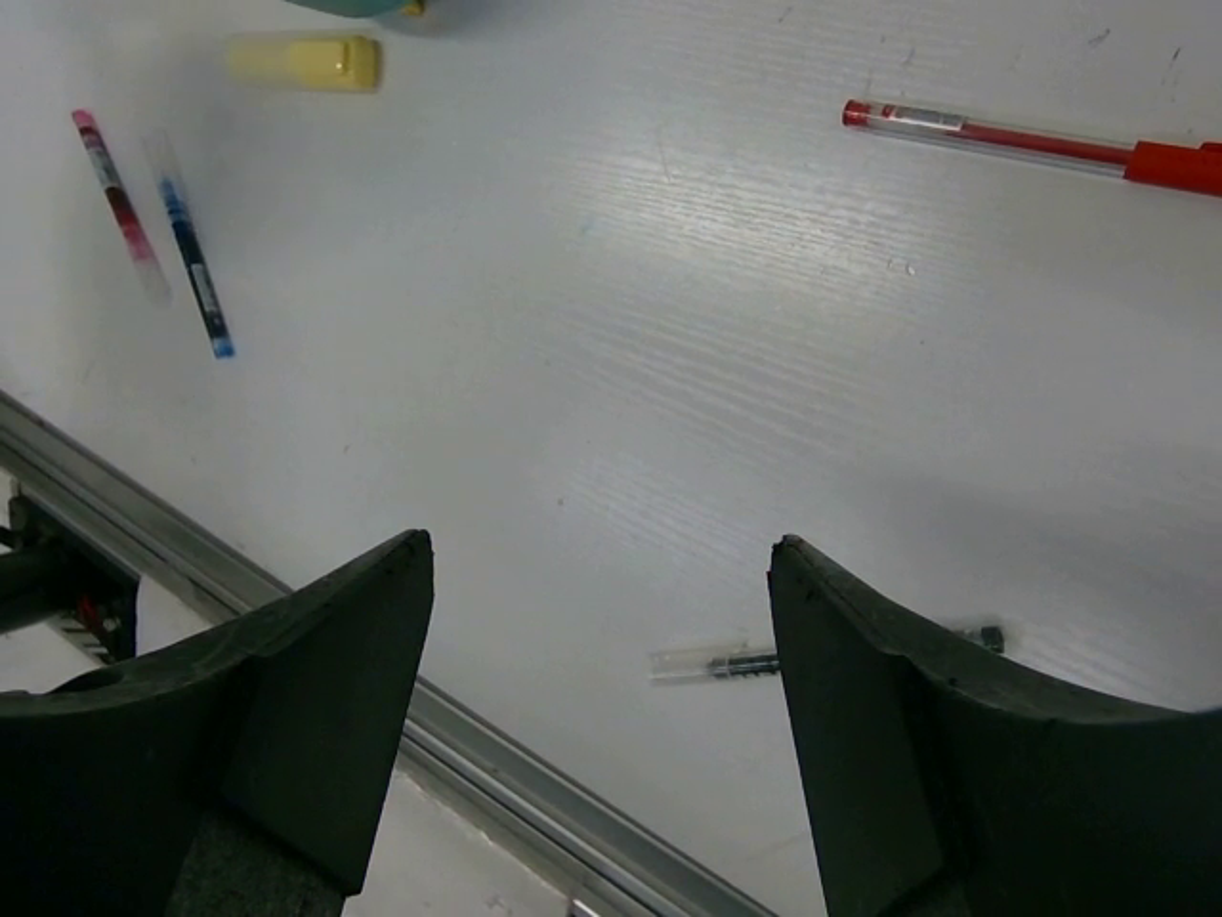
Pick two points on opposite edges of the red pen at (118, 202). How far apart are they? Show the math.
Physical size ≈ 14.1 cm
Edges: (78, 112), (163, 302)
Size in pixels = √((163 - 78)² + (302 - 112)²) = 208 px
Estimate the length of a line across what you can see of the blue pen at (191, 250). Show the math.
Physical size ≈ 14.5 cm
Edges: (154, 137), (227, 358)
Size in pixels = √((227 - 154)² + (358 - 137)²) = 233 px
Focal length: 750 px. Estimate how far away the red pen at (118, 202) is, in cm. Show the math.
Depth = focal length × physical size / size in pixels = 750 × 14.1 / 208 = 50.8 cm
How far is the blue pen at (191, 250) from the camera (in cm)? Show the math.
Depth = focal length × physical size / size in pixels = 750 × 14.5 / 233 = 46.7 cm
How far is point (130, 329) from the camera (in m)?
0.512
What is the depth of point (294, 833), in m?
0.090
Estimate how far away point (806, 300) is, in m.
0.267
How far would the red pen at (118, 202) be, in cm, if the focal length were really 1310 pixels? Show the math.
Depth = focal length × physical size / size in pixels = 1310 × 14.1 / 208 = 88.8 cm
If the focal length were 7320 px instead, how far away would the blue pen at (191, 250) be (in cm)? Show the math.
Depth = focal length × physical size / size in pixels = 7320 × 14.5 / 233 = 455.5 cm
